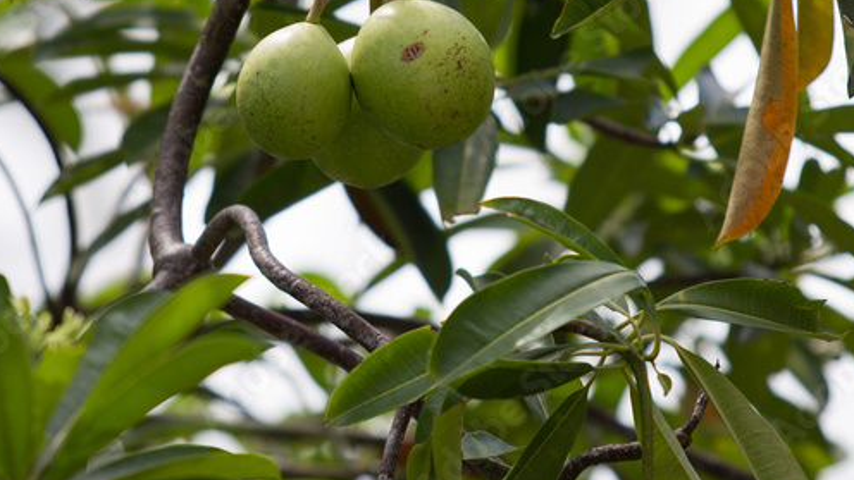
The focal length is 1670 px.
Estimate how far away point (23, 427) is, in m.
0.678
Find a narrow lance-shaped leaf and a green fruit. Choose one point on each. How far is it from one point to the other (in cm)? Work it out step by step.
Narrow lance-shaped leaf: pixel (768, 119), depth ≈ 82.1 cm
Green fruit: pixel (424, 73), depth ≈ 76.1 cm
Gap across the image ≈ 17.2 cm
Depth gap = 82.1 - 76.1 = 6.0 cm
Straight-line distance = sqrt(gap across the image^2 + depth gap^2) = sqrt(17.2^2 + 6.0^2) = 18.2 cm
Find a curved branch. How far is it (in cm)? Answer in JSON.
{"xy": [212, 59], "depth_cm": 89.1}
